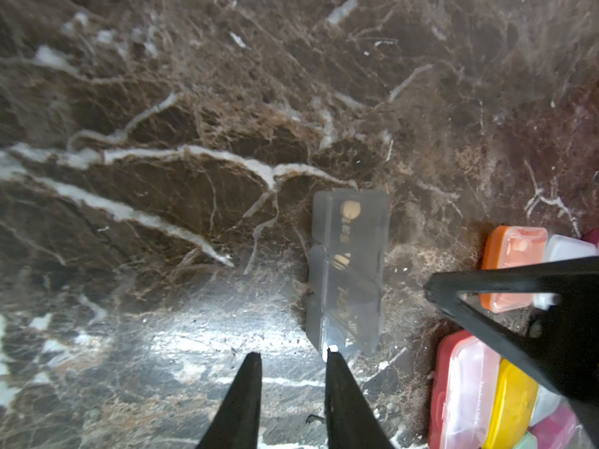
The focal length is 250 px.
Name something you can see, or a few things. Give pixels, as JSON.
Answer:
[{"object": "smoky clear three-compartment pillbox", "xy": [349, 268]}]

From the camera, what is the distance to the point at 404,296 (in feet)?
0.62

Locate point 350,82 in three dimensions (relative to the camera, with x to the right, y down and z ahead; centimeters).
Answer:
(2.8, -7.4, 14.1)

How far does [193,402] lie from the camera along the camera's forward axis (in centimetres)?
13.0

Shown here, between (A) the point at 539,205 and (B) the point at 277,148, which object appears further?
(A) the point at 539,205

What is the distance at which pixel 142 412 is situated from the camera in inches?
4.71

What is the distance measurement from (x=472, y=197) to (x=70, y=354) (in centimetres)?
26.6

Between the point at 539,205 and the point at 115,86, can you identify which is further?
the point at 539,205

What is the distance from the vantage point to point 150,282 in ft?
0.37

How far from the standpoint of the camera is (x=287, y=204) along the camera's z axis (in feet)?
0.45

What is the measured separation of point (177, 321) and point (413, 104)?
0.592ft

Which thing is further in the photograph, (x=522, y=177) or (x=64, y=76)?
(x=522, y=177)

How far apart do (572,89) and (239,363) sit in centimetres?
36.5

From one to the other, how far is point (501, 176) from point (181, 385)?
273 millimetres

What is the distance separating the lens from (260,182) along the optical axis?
0.418 feet

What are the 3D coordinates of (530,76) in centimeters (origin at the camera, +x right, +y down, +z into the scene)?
(19.0, -11.5, 21.3)

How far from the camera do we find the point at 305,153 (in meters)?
0.14

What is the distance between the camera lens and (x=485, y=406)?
9.11 inches
